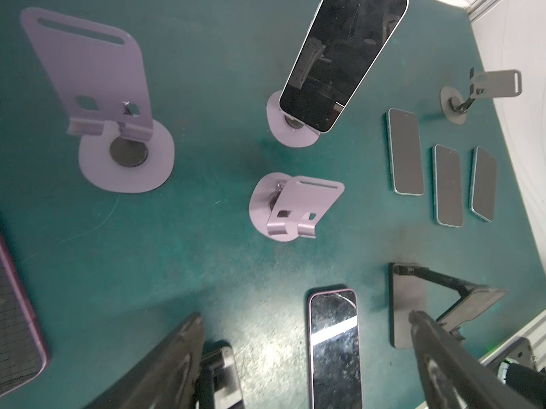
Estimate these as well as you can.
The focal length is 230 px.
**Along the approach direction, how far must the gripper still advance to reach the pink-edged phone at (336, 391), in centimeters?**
About 9.3 cm.

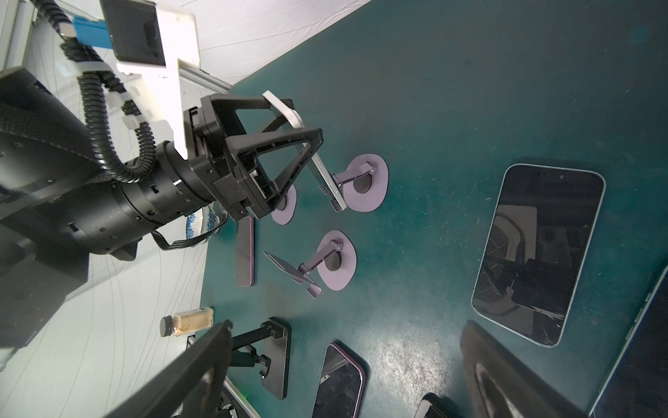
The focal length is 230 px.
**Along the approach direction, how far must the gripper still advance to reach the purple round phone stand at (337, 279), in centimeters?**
About 22.0 cm.

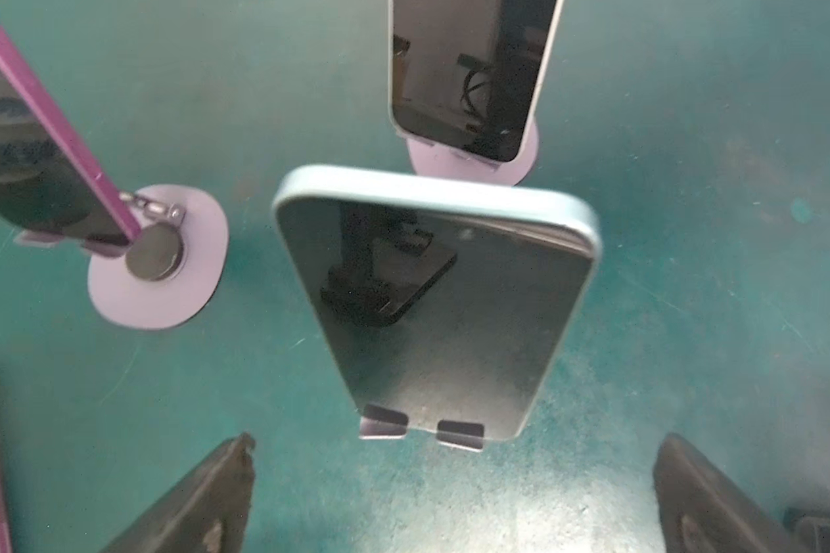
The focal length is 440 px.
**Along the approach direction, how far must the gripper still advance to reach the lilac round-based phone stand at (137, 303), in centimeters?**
About 15.4 cm.

